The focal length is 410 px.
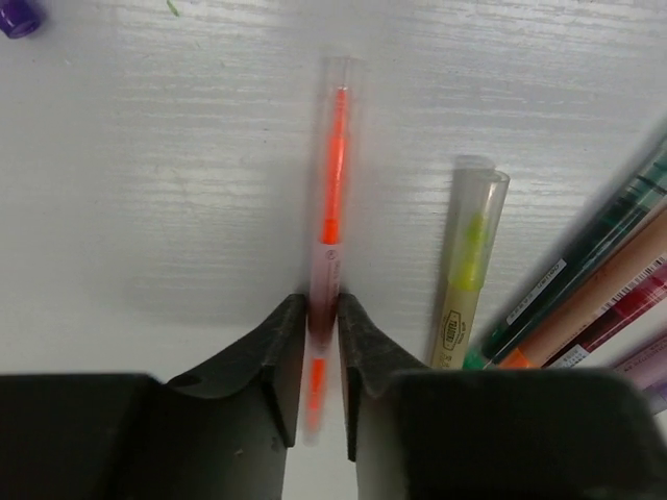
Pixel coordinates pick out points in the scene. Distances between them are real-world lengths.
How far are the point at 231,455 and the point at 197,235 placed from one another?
0.091m

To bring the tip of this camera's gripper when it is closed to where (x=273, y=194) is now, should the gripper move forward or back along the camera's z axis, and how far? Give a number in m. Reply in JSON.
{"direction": "back", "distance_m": 0.019}

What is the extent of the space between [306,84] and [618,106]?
9.0 centimetres

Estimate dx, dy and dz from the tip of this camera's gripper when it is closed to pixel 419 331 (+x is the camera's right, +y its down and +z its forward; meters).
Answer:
(0.038, 0.013, 0.007)

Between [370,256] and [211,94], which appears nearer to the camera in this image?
[211,94]

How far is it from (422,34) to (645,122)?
72 millimetres

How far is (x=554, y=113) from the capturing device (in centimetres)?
11.8

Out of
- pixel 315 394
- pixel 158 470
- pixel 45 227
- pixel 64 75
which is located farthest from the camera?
pixel 315 394

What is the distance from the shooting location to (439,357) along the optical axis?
15.7cm

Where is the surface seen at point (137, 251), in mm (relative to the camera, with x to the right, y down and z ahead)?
(-69, -1, 140)

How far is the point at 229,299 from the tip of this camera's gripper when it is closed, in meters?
0.033

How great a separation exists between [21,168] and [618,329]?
20.9cm

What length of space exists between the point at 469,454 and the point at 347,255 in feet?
0.367

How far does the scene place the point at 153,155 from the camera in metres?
0.124

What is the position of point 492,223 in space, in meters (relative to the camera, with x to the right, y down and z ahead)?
(0.051, -0.011, 0.132)

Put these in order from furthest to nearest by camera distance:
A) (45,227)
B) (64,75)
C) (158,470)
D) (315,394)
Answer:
(315,394) → (45,227) → (64,75) → (158,470)

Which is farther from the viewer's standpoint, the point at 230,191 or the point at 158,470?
the point at 230,191

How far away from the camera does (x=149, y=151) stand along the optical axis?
0.405 ft

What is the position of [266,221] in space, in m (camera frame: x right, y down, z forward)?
(-0.023, -0.011, 0.135)

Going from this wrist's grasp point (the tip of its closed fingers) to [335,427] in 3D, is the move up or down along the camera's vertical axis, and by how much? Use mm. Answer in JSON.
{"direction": "down", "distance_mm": 61}

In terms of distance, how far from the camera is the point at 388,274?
0.145 metres

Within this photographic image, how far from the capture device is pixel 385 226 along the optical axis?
13.6cm

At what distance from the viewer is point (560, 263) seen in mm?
140

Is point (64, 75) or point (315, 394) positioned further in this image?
point (315, 394)

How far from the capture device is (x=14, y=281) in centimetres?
14.6

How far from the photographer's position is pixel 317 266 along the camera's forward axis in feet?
0.459

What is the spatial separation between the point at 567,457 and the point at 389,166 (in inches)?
4.14
